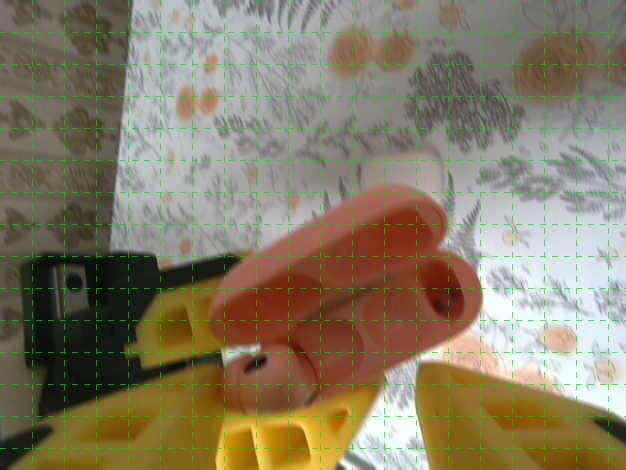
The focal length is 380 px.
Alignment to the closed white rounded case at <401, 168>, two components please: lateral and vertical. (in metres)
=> 0.060 m to the right, 0.001 m up
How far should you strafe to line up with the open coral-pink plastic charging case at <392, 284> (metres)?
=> 0.017 m to the right
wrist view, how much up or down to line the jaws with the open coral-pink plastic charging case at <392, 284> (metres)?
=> 0.023 m up
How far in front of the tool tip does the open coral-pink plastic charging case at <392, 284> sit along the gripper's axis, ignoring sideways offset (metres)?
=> about 0.008 m
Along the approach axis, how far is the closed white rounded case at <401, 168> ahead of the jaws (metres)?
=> about 0.190 m
